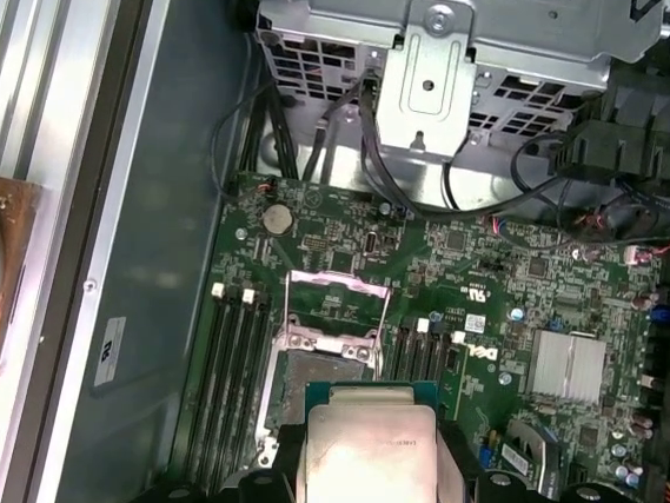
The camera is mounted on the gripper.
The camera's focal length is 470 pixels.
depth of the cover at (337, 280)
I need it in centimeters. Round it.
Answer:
Looks like 32 centimeters.
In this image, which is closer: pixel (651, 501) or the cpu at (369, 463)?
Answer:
Should be the cpu at (369, 463).
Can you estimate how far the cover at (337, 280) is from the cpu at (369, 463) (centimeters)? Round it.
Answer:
Around 18 centimeters.
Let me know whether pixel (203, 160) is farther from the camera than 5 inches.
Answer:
yes
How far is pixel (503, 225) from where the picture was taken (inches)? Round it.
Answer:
Pixel (503, 225) sits about 12 inches away.
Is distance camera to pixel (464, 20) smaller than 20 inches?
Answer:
yes
